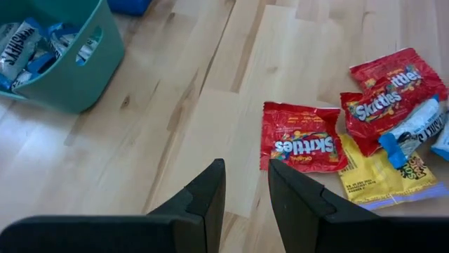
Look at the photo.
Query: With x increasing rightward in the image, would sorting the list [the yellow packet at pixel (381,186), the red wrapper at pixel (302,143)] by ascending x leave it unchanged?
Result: no
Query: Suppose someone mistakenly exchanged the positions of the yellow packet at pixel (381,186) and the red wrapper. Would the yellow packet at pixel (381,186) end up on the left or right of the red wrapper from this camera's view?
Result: left
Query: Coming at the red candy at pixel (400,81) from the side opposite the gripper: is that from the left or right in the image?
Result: right
